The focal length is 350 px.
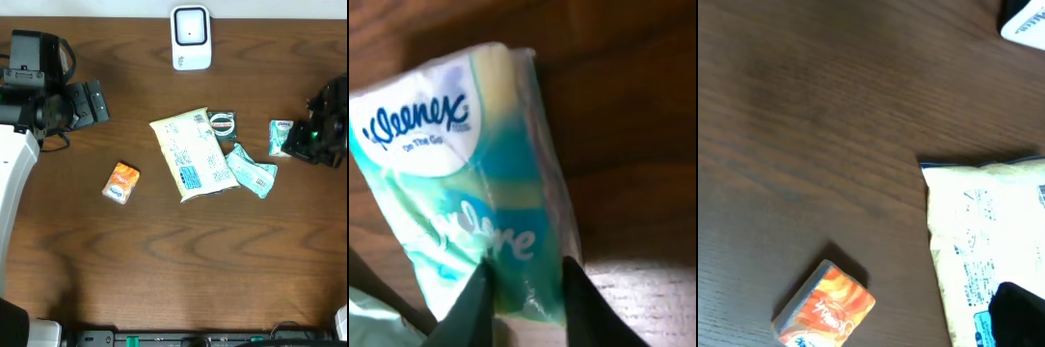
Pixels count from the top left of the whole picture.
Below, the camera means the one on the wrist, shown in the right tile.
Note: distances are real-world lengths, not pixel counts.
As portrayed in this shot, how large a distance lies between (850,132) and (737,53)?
11.8 centimetres

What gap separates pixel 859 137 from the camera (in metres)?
0.315

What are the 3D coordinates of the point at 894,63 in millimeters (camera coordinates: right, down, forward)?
(20, -101, 328)

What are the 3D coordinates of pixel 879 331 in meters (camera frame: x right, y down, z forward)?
(0.007, 0.144, 0.318)

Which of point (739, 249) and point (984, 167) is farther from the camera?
point (984, 167)

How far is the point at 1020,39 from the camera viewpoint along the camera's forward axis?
0.363 metres

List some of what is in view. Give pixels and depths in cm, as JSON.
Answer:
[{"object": "small orange pack", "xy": [825, 315], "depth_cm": 27.0}]

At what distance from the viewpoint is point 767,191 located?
0.941 ft

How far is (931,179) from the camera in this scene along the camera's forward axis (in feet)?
1.025

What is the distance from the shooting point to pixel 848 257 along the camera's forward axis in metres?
0.309

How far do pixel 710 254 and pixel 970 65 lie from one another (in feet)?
0.972

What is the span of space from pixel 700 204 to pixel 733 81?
10.6cm

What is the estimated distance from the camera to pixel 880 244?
0.320 m

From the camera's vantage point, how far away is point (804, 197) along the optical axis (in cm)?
29.7

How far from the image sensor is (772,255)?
287 mm

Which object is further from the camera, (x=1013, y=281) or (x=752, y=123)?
(x=1013, y=281)

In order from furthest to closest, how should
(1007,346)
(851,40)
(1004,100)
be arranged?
(1004,100) > (851,40) > (1007,346)

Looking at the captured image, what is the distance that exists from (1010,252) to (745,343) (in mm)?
239
